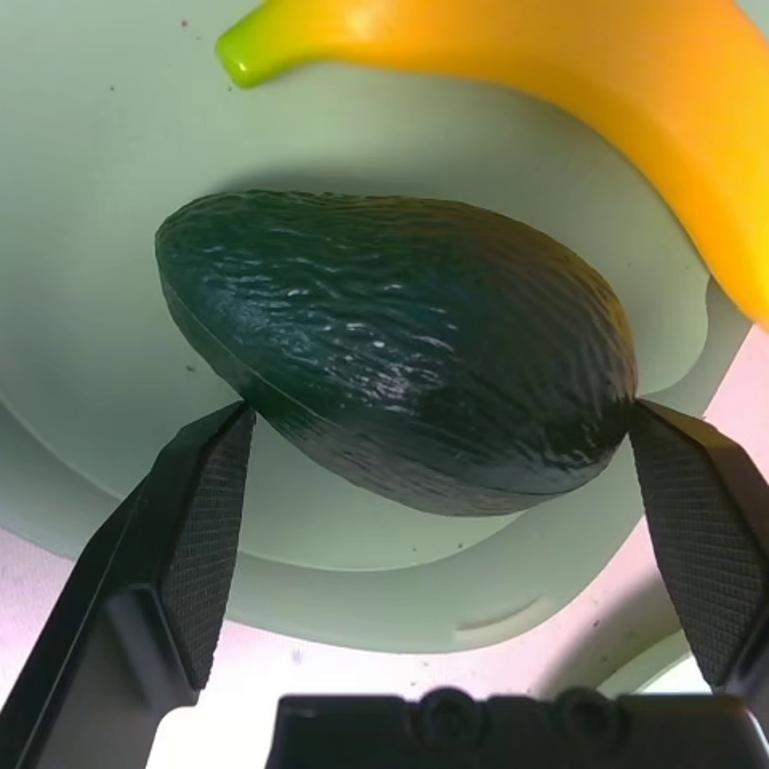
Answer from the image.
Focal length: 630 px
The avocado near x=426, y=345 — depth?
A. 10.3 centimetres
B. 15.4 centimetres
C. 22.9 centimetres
A

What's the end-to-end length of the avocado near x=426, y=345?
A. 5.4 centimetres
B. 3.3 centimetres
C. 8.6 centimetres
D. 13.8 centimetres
C

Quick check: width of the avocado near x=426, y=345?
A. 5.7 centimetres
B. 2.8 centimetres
A

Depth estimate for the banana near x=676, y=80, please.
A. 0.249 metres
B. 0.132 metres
B

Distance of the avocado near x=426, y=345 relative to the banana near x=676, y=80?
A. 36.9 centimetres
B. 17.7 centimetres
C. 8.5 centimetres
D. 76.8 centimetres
C

